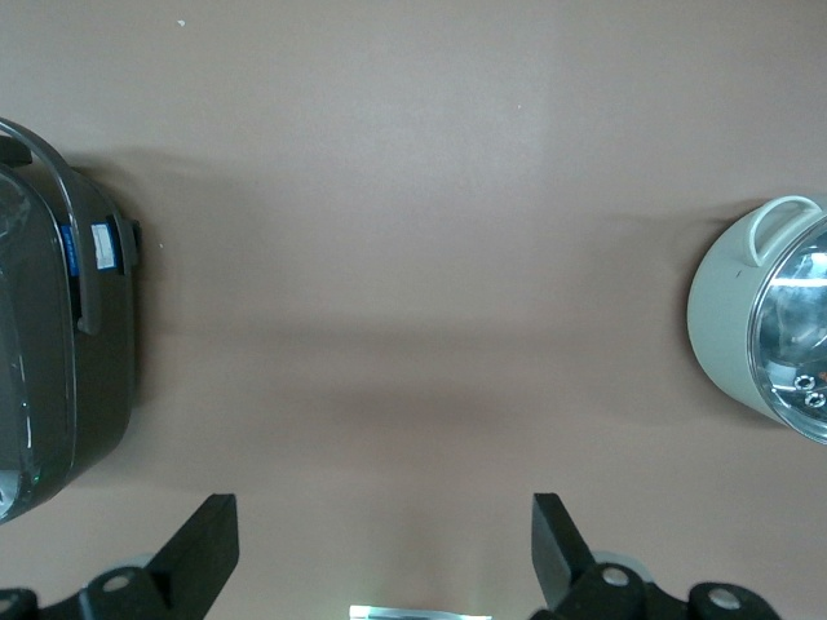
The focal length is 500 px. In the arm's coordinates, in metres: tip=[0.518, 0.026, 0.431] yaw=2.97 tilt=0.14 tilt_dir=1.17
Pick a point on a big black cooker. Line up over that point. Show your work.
Big black cooker: pixel (52, 324)
Going straight down, the gripper lands at: (419, 285)
Error right in the picture ≈ -0.315 m
Error up in the picture ≈ 0.000 m
Picture right, in the arm's axes = (cos(yaw), sin(yaw)) = (cos(2.97), sin(2.97)) = (-0.985, 0.171)
Picture up, in the arm's axes = (-sin(yaw), cos(yaw)) = (-0.171, -0.985)
Move = error right × picture right + error up × picture up = -0.315 × (-0.985, 0.171) + 0.000 × (-0.171, -0.985) = (0.310, -0.054) m
Goal = tip + move = (0.518, 0.026) + (0.310, -0.054) = (0.828, -0.028) m
Distance to move = √(0.310² + (-0.054)²) = 0.315 m
Lined up before the move (within 0.02 m)? 0.315 ≥ 0.02, so no
